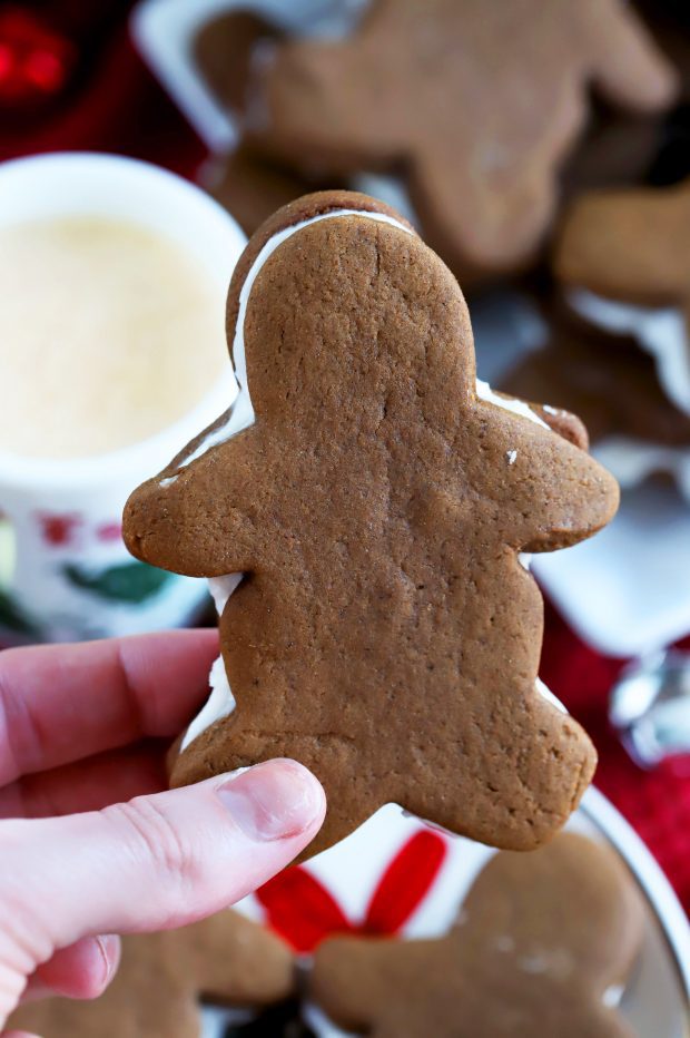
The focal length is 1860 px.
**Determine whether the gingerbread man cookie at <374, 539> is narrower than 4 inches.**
yes

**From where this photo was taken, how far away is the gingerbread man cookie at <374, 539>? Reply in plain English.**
The distance from the camera to the gingerbread man cookie at <374, 539> is 11 inches.

